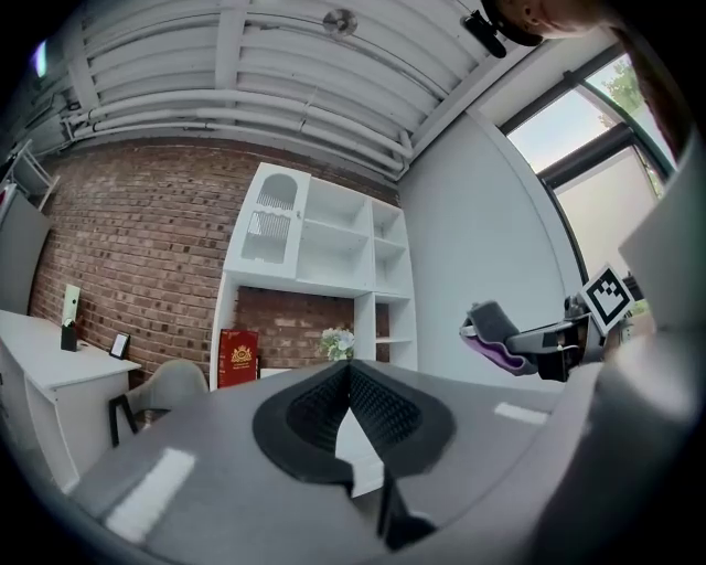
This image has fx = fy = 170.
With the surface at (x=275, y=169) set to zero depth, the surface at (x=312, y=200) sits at 10.5 in.
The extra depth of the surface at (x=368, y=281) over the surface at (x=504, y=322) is 28.0 in.
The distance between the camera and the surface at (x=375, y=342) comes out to 31.5 in.
